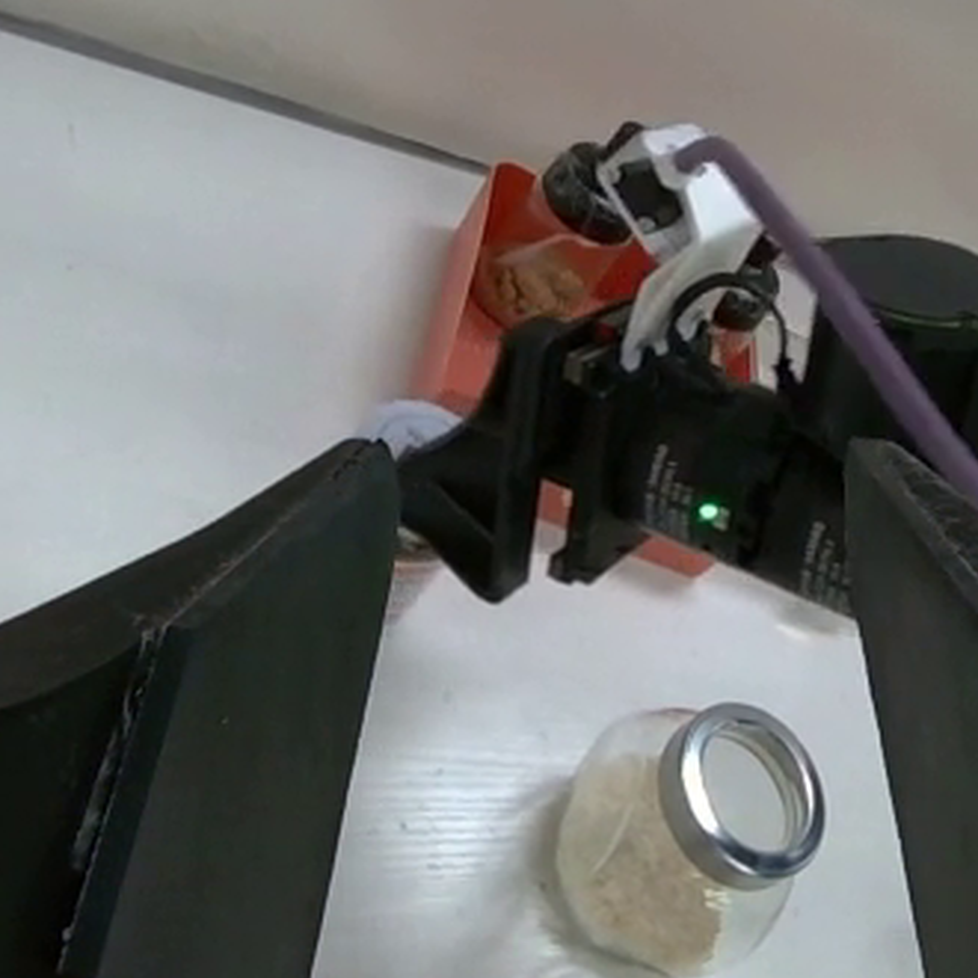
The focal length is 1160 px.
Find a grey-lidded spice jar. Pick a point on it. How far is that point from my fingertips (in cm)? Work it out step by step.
Where the fingertips would meet: pixel (617, 460), depth ≈ 14.9 cm
Grey-lidded spice jar: pixel (692, 828), depth ≈ 42.7 cm
Forward = object depth − fingertip depth = 42.7 − 14.9 = 27.8 cm
Right of the fingertips ≈ 1.7 cm
Down from the fingertips ≈ 16.6 cm
Distance = √(forward² + right² + down²) = √(27.8² + 1.7² + 16.6²) = 32.4 cm
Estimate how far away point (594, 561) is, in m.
0.402
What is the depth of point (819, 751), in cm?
61.3
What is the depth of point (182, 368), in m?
0.548
